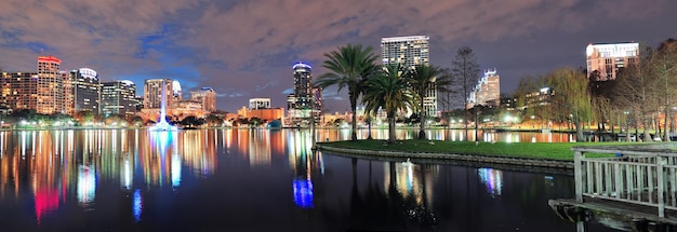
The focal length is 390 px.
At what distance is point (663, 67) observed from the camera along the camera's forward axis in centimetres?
3017

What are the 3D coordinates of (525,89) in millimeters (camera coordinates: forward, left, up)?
(63750, -30792, 4463)

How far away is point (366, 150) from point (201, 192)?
60.1 feet

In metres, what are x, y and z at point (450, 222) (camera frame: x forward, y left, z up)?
(11.52, -3.34, -3.19)

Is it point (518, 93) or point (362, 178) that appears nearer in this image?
point (362, 178)

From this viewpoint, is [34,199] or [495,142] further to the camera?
[495,142]

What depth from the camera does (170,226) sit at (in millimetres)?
11453

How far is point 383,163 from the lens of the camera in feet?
87.0

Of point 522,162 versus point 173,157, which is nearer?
point 522,162

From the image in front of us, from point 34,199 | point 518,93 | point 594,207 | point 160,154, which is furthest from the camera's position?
point 518,93

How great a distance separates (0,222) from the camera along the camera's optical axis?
1175cm

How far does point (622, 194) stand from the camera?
8898 millimetres

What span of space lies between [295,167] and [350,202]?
1101cm

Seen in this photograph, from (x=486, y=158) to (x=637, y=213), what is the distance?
18.8 metres

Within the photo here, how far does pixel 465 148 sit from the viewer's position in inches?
1174

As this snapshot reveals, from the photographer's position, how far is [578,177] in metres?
8.70

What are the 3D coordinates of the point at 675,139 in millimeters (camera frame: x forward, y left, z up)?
(41875, -36525, -2580)

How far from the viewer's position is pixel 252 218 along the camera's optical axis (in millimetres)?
12391

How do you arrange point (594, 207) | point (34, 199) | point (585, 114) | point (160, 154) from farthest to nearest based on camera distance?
1. point (585, 114)
2. point (160, 154)
3. point (34, 199)
4. point (594, 207)

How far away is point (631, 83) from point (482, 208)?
112ft

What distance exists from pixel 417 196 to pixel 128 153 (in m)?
30.6

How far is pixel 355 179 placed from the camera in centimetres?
2002

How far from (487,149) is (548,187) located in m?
11.8
